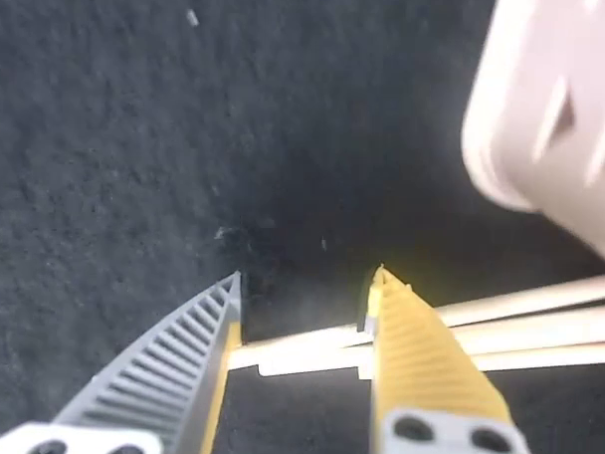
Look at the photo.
Query: State how much farther from the camera the spot at pixel (x=481, y=229) is than the spot at pixel (x=283, y=25). (in cm) Just the number.
Result: 2.4
Query: What's the depth to the spot at pixel (x=278, y=255) (cm)? Just the number.
Result: 13.4
Query: What's the camera's distance to the spot at pixel (x=419, y=44) (cm)? Just the number.
Result: 11.4
